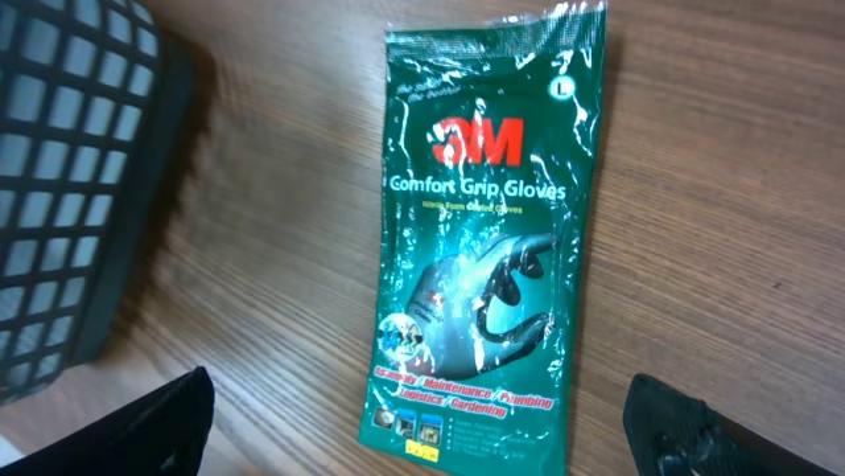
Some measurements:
Point the gripper at the teal pack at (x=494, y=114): going by the camera picture, up or down?
up
Along the gripper's pointing direction, how far is the fingertip plane from the teal pack in centimetres? No need to be exact. Leave out the unit.
20
How far apart sideways are the gripper tips and the teal pack, and in what direction in centimetres? No need to be exact.
right by 5
